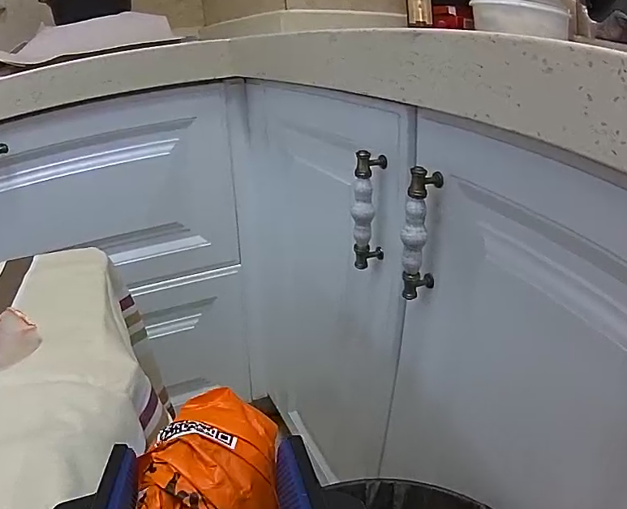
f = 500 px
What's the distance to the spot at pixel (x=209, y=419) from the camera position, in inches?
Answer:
Approximately 4.7 in.
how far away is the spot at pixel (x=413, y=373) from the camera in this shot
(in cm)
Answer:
Approximately 49.4 cm.
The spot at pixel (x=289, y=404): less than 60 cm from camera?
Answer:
No.
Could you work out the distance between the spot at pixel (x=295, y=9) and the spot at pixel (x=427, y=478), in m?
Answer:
Approximately 0.739 m.
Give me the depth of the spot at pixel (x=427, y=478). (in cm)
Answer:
Approximately 48.7 cm.
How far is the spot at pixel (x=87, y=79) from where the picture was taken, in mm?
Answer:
Approximately 609 mm.
